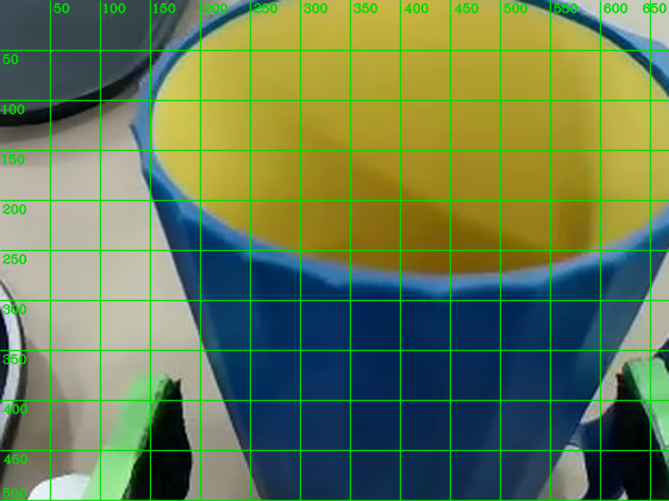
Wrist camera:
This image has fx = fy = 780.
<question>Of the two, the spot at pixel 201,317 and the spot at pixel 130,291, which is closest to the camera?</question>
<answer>the spot at pixel 201,317</answer>
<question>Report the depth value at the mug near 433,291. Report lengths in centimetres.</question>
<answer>7.8 centimetres</answer>
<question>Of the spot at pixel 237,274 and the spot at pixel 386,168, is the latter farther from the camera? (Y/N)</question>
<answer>Y</answer>
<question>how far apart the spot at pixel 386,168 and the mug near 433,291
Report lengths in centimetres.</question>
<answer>7.6 centimetres</answer>
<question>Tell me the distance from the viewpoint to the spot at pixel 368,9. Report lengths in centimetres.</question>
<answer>13.3 centimetres</answer>
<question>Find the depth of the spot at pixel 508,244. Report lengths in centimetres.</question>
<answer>15.1 centimetres</answer>
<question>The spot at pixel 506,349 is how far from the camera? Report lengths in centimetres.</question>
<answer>8.7 centimetres</answer>
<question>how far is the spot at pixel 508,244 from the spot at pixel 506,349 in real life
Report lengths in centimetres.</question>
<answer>6.7 centimetres</answer>
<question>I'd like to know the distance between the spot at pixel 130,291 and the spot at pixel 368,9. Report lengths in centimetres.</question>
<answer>13.9 centimetres</answer>
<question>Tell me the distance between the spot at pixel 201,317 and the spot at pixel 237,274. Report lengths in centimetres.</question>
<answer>2.2 centimetres</answer>
